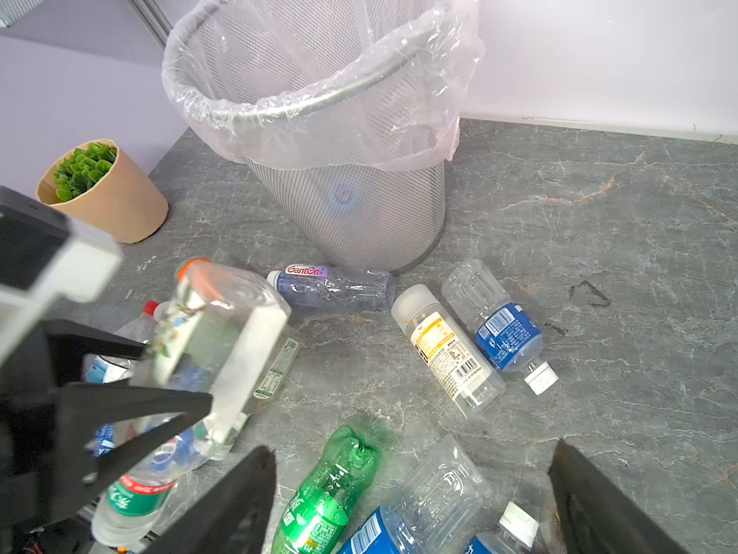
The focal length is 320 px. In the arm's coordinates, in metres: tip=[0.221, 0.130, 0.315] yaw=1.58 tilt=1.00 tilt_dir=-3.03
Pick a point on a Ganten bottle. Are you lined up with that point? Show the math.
Ganten bottle: at (331, 288)
Spot straight below the gripper: (454, 475)
Offset right in the picture ~ -0.146 m
Offset up in the picture ~ 0.202 m
Picture right, in the arm's axes = (cos(yaw), sin(yaw)) = (cos(1.58), sin(1.58)) = (-0.009, 1.000)
Picture up, in the arm's axes = (-sin(yaw), cos(yaw)) = (-1.000, -0.009)
Move = offset right * picture right + offset up * picture up = -0.146 * (-0.009, 1.000) + 0.202 * (-1.000, -0.009) = (-0.201, -0.148) m
Target = tip + move = (0.221, 0.130) + (-0.201, -0.148) = (0.020, -0.018) m
Length of the move = sqrt((-0.201)**2 + (-0.148)**2) = 0.250 m
Lined up (within 0.02 m)? 0.250 >= 0.02, so no
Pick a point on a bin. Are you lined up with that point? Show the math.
Bin: at (361, 221)
Spot straight below the gripper: (454, 475)
Offset right in the picture ~ -0.082 m
Offset up in the picture ~ 0.232 m
Picture right, in the arm's axes = (cos(yaw), sin(yaw)) = (cos(1.58), sin(1.58)) = (-0.009, 1.000)
Picture up, in the arm's axes = (-sin(yaw), cos(yaw)) = (-1.000, -0.009)
Move = offset right * picture right + offset up * picture up = -0.082 * (-0.009, 1.000) + 0.232 * (-1.000, -0.009) = (-0.231, -0.084) m
Target = tip + move = (0.221, 0.130) + (-0.231, -0.084) = (-0.010, 0.046) m
Length of the move = sqrt((-0.231)**2 + (-0.084)**2) = 0.246 m
Lined up (within 0.02 m)? 0.246 >= 0.02, so no
